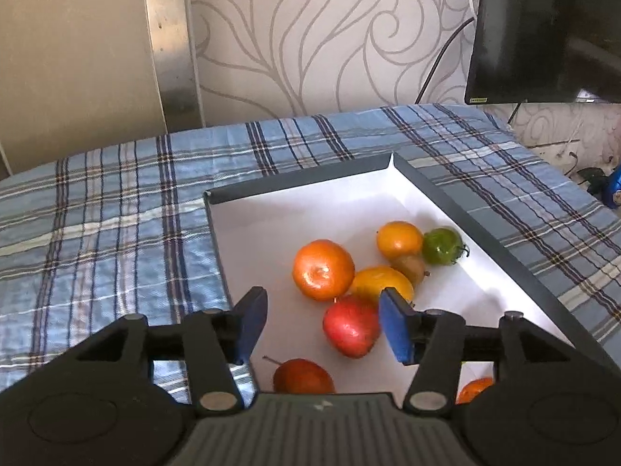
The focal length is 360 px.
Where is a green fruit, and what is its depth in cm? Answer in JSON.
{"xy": [442, 246], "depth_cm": 24.5}
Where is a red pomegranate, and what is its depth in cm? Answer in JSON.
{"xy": [351, 325], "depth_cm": 17.7}
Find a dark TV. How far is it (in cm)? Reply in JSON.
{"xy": [563, 8], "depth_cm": 50.9}
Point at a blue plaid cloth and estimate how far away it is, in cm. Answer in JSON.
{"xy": [88, 218], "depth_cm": 29.7}
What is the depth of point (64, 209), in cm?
30.0
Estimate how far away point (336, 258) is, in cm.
21.6
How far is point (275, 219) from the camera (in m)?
0.29
